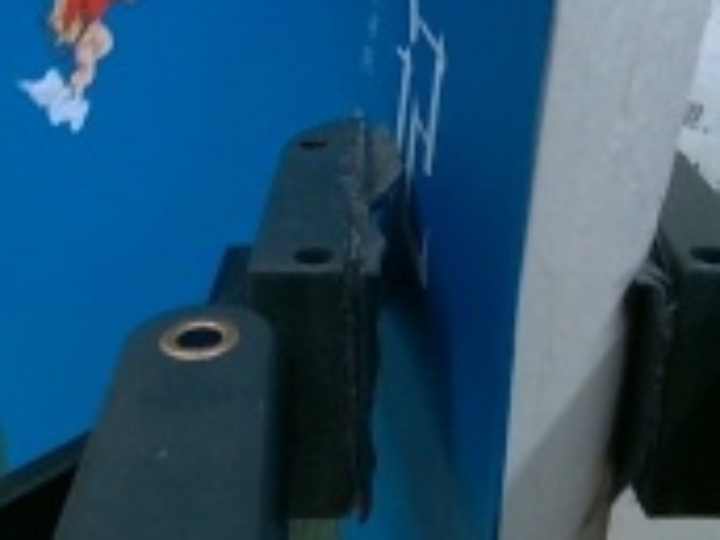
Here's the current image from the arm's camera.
Tell me the distance between the camera and the point at column 579, row 265. 3 inches.
How far away from the viewer does the point at column 688, row 353 sit? 3 inches.
For this image, determine the depth of the point at column 604, row 144. 3 inches.
Depth of the point at column 278, row 194 from the viewer? 4 inches.
Where along the depth axis is the point at column 445, row 349, counting from the camera? 4 inches.
Tell me how far into the scene the point at column 475, row 316 sits, measured from the camera. 3 inches.
camera to the point at column 303, row 244 distance pls 3 inches.
